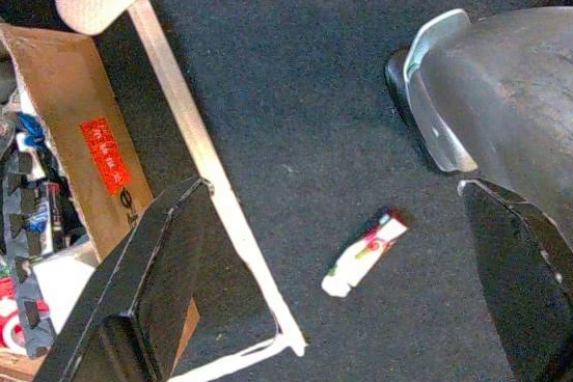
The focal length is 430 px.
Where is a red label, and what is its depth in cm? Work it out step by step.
Location: (100, 139)
Opposite edges: (92, 121), (121, 189)
Size in pixels = √((121 − 92)² + (189 − 121)²) = 74 px
Actual size ≈ 9.2 cm
Distance = focal length × actual size ÷ size in pixels = 430 × 9.2 ÷ 74 = 53.5 cm
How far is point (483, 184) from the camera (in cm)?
10.0
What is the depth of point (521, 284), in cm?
8.1
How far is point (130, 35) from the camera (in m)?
0.60
